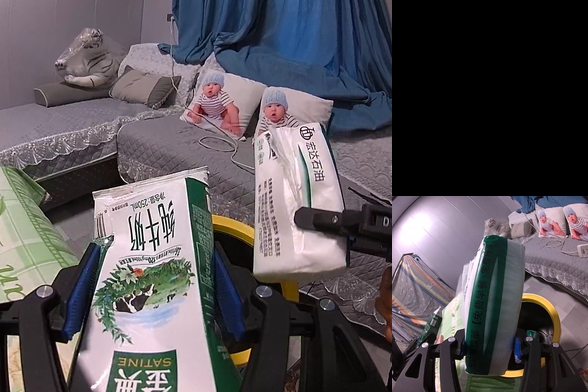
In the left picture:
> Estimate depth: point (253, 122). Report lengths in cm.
122.6 cm.
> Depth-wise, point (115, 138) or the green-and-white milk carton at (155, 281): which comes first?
The green-and-white milk carton at (155, 281).
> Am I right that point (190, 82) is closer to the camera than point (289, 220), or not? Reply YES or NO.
NO.
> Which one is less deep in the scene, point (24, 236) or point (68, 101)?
Point (24, 236).
